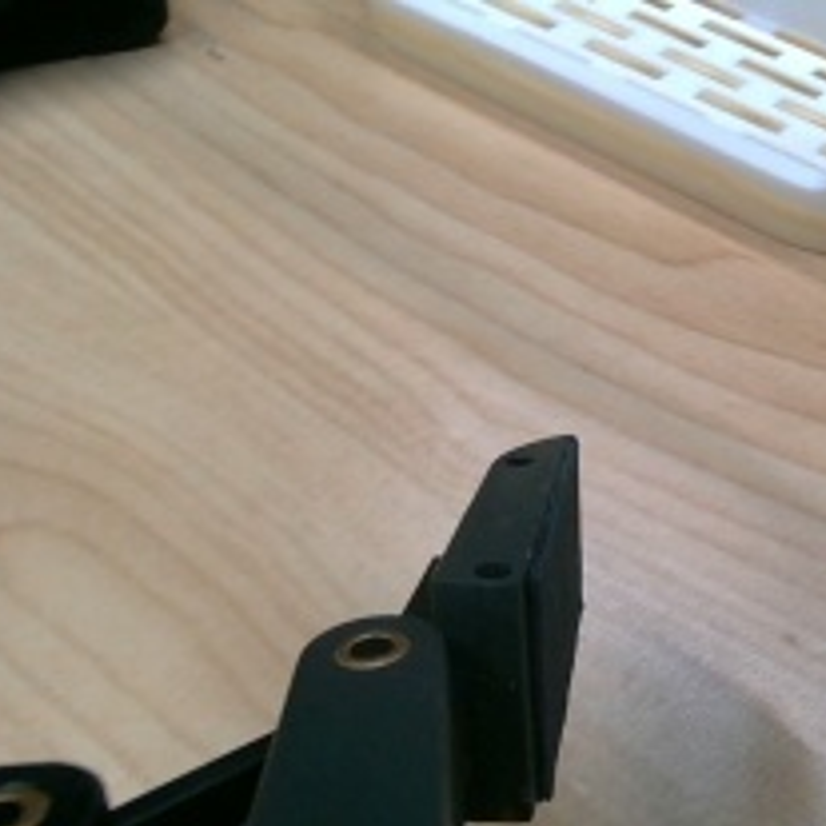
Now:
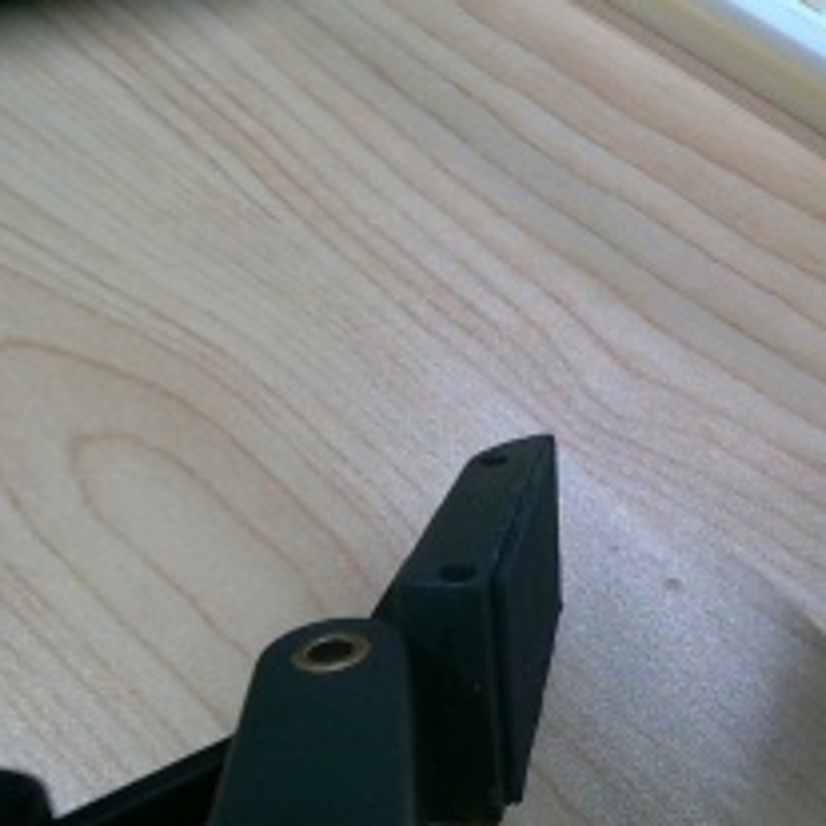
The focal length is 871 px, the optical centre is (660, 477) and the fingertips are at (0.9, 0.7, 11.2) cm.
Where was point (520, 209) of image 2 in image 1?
[389, 285]
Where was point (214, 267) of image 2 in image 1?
[114, 368]
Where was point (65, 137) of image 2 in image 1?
out of view
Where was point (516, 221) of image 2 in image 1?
[385, 296]
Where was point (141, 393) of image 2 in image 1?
[50, 485]
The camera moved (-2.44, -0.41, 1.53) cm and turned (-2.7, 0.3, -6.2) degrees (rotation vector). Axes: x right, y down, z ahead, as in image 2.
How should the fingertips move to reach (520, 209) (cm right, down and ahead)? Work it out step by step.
In image 1: (389, 285)
Lens distortion: small
With the camera's turn undone = (389, 285) rotated by (2.7, -0.3, 6.2) degrees = (405, 212)
Shift in x = 405 − 520 = -115 px
Pixels from centre = 405 − 660 = -255 px
Depth = (focal length × move right − pixels from centre × move ahead) ÷ shift = (871 × (-2.44) − (-255) × 1.53) ÷ (-115) = (-2125.24 − (-390.15)) ÷ (-115) = -1735.09 ÷ (-115) = 15.1 cm
Right of the camera = (x − centre x) × depth ÷ focal length = (520 − 660) × 15.1 ÷ 871 = -2.4 cm
Down from the camera = (y − centre y) × depth ÷ focal length = (209 − 477) × 15.1 ÷ 871 = -4.6 cm
From the fingertips = (right, down, depth) − fingertips = (-2.4, -4.6, 15.1) − (0.9, 0.7, 11.2) = (-3.3, -5.3, 3.9) cm
Would closing now pinch that exact spot? no
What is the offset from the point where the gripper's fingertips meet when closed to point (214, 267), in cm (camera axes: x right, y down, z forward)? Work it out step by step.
In image 1: (114, 368)
Lens distortion: small
With the camera's turn undone = (114, 368) rotated by (2.7, -0.3, 6.2) degrees = (120, 266)
Shift in x = 120 − 214 = -94 px
Pixels from centre = 120 − 660 = -540 px
Depth = (focal length × move right − pixels from centre × move ahead) ÷ shift = (871 × (-2.44) − (-540) × 1.53) ÷ (-94) = (-2125.24 − (-826.2)) ÷ (-94) = -1299.04 ÷ (-94) = 13.8 cm
Right of the camera = (x − centre x) × depth ÷ focal length = (214 − 660) × 13.8 ÷ 871 = -7.1 cm
Down from the camera = (y − centre y) × depth ÷ focal length = (267 − 477) × 13.8 ÷ 871 = -3.3 cm
From the fingertips = (right, down, depth) − fingertips = (-7.1, -3.3, 13.8) − (0.9, 0.7, 11.2) = (-8.0, -4.0, 2.6) cm
Would closing now pinch that exact spot? no
